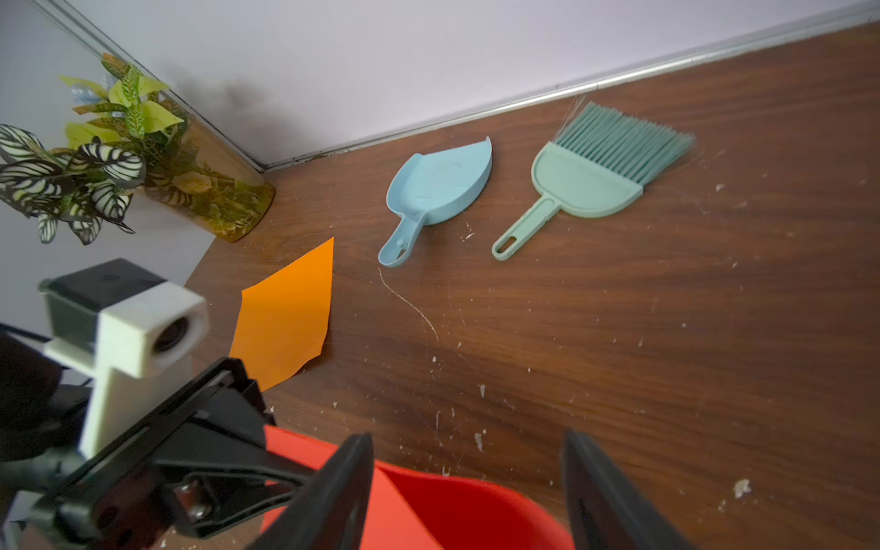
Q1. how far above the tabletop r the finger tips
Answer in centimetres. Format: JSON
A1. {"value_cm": 15.9}

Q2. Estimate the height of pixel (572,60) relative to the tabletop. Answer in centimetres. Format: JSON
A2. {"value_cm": 3.6}

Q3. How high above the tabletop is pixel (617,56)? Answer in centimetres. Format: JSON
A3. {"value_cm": 2.5}

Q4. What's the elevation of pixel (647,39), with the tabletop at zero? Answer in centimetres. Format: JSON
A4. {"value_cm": 3.3}

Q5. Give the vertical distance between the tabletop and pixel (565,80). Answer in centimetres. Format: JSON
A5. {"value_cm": 1.6}

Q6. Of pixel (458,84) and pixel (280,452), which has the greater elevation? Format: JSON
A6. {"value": "pixel (280,452)"}

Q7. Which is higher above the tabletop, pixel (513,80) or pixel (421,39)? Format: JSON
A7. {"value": "pixel (421,39)"}

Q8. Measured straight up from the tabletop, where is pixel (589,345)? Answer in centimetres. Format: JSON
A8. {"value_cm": 0.0}

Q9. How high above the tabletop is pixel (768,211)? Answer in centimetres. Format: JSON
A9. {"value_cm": 0.0}

